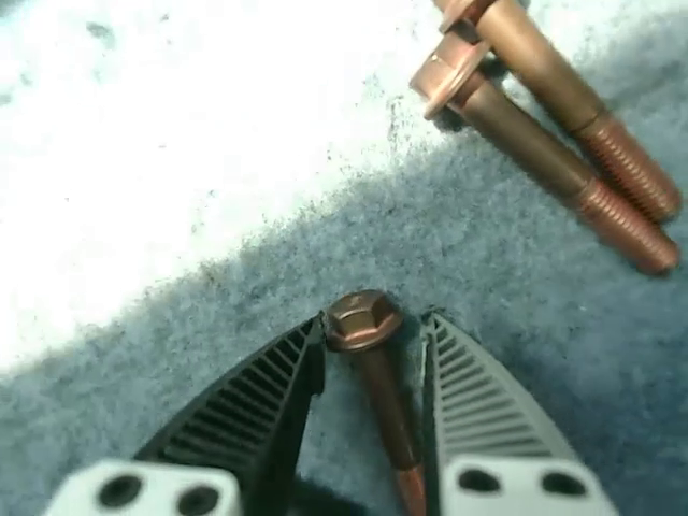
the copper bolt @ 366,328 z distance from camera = 4.6 inches
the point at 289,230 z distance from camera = 5.1 inches
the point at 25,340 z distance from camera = 5.7 inches
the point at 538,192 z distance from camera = 4.8 inches
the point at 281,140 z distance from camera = 5.0 inches
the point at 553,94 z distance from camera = 4.3 inches
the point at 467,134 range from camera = 4.8 inches
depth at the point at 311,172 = 5.0 inches
